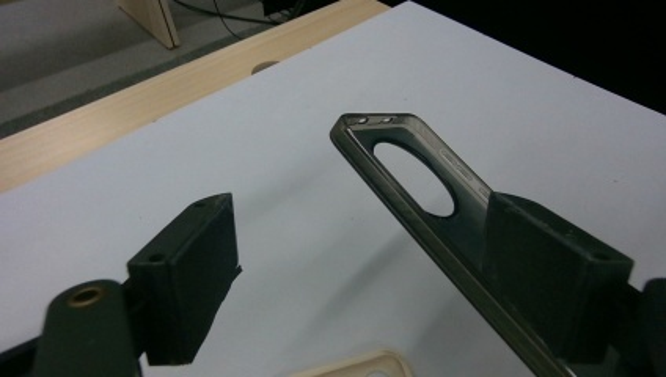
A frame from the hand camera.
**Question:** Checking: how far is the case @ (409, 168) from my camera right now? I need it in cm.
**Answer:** 30.4 centimetres

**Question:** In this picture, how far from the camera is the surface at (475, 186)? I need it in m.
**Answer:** 0.179 metres

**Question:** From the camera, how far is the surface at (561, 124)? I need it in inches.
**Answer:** 13.7 inches

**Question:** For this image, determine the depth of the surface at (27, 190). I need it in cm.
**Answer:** 26.9 centimetres

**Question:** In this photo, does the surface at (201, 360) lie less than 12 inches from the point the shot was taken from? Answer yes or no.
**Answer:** yes

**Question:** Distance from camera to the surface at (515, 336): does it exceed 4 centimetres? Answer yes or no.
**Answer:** yes

